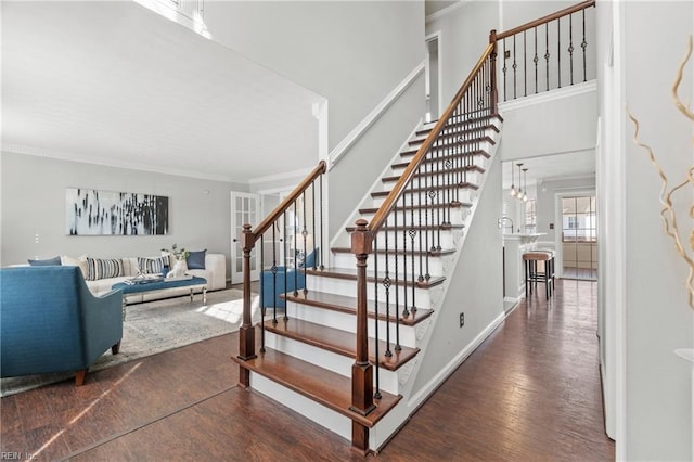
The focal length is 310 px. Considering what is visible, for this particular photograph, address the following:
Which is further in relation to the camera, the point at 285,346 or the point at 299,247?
the point at 299,247

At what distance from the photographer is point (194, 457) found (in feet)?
5.35

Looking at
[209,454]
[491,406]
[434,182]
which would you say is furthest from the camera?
[434,182]

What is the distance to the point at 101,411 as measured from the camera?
2061 millimetres

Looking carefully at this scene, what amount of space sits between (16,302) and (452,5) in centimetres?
710

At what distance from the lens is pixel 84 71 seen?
8.32 ft

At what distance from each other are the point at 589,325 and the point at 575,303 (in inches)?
53.2

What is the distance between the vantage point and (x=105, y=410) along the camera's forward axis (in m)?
2.07

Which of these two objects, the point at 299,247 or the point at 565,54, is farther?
the point at 299,247

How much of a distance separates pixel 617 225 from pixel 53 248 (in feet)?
22.7

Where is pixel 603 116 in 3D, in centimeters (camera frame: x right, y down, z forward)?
(173, -77, 207)

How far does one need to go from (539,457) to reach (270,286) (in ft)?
10.3

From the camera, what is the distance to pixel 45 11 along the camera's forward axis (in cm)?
188

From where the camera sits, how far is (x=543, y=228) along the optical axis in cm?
760

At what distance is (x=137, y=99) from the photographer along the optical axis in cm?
308

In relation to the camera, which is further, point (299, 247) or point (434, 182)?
point (299, 247)

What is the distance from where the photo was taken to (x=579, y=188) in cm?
702

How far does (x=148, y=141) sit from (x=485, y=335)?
5124mm

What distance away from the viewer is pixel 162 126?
3859mm

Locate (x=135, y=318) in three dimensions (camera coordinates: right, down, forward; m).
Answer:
(-2.90, 1.20, 4.20)

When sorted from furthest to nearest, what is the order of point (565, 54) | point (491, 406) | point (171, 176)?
point (171, 176) → point (565, 54) → point (491, 406)

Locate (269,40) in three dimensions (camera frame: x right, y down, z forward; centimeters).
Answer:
(-66, -162, 261)

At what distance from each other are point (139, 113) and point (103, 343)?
2433 mm
